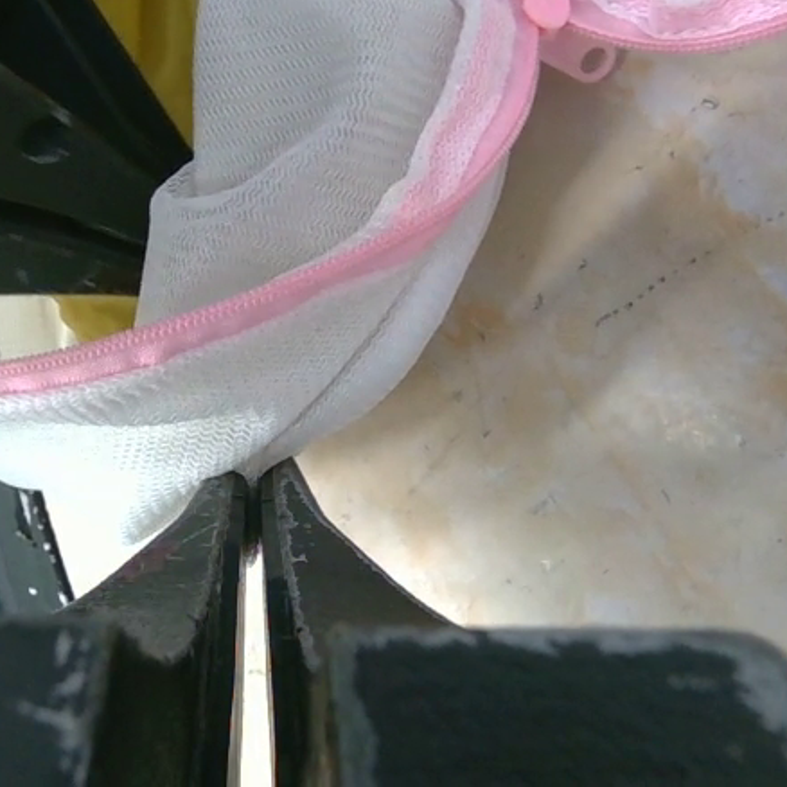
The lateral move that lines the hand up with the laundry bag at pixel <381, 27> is 2.0 cm to the right.
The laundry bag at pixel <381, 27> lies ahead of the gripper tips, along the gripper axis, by 3.7 cm.
